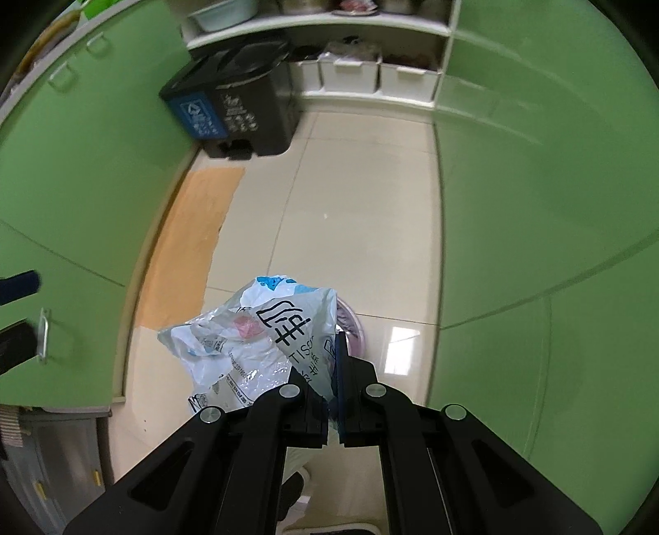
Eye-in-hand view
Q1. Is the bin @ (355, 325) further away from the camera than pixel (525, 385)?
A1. yes

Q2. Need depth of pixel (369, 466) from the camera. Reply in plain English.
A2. Approximately 19.7in.

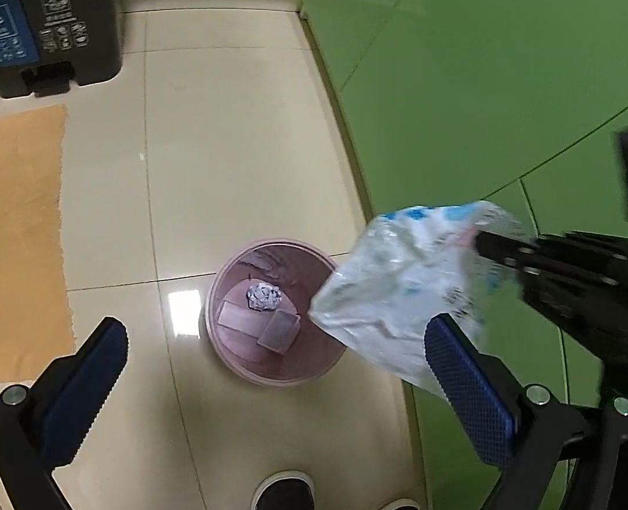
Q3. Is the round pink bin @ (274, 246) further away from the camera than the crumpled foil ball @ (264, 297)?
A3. no

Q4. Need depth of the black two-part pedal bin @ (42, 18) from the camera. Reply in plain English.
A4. Approximately 16.4in.

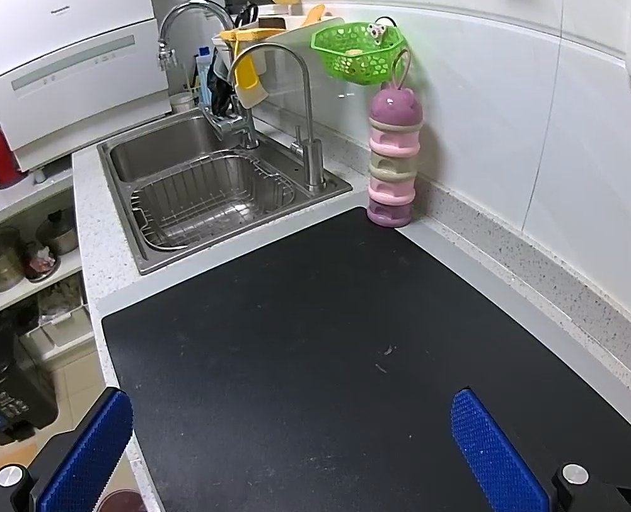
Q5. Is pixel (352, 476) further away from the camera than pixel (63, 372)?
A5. no

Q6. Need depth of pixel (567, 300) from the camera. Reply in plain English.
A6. Approximately 16.9in.

